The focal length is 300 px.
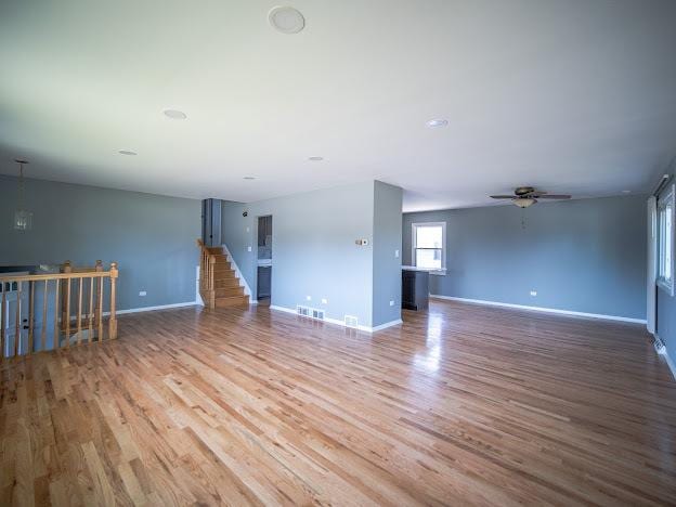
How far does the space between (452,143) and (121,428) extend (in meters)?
3.94

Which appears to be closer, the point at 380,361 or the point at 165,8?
the point at 165,8

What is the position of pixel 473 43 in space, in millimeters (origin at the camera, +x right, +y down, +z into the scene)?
(758, -1169, 1697)

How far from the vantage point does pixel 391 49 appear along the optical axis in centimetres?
176

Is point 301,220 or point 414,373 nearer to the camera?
point 414,373

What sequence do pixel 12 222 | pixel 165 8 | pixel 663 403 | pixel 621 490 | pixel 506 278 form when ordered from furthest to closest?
pixel 506 278 > pixel 12 222 > pixel 663 403 > pixel 621 490 > pixel 165 8

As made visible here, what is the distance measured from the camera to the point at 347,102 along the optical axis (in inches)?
94.9

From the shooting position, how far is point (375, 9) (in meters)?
1.47

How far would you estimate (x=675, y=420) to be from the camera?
99.7 inches

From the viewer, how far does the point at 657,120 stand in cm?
263

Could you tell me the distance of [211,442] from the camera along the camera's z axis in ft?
7.07

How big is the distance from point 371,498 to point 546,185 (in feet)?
18.4

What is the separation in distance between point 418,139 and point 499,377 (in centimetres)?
275

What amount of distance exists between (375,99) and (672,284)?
4165 mm

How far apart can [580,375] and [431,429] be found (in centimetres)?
230

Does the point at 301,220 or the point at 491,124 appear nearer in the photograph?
the point at 491,124

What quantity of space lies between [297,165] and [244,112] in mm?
1660

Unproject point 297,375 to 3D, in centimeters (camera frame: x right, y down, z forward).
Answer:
(-45, 134, 334)

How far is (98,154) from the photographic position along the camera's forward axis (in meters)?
3.87

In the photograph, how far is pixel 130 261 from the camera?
21.3 feet

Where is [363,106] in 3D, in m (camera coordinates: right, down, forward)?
(0.21, -1.20, 2.48)

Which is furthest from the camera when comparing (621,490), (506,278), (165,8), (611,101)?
(506,278)

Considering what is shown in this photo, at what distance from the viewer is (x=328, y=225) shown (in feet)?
19.1
